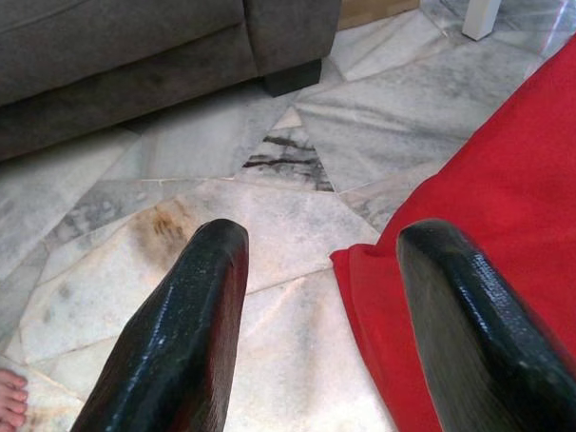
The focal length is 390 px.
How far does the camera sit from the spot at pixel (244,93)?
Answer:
About 900 mm.
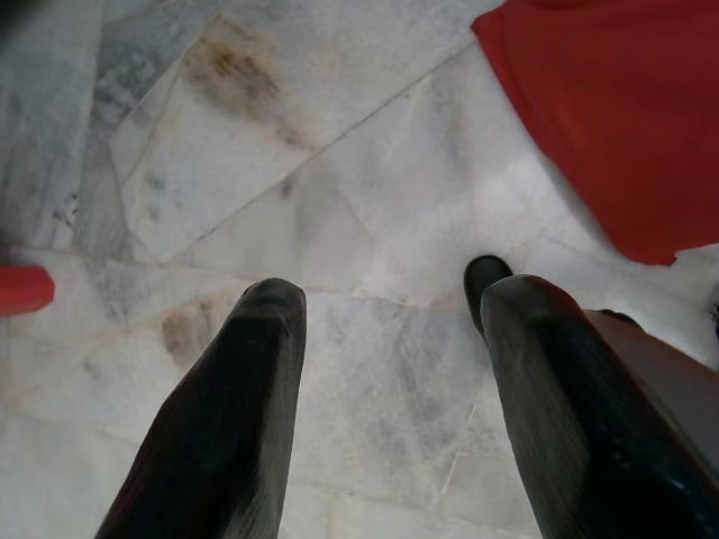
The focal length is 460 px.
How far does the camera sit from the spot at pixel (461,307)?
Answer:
About 631 mm.
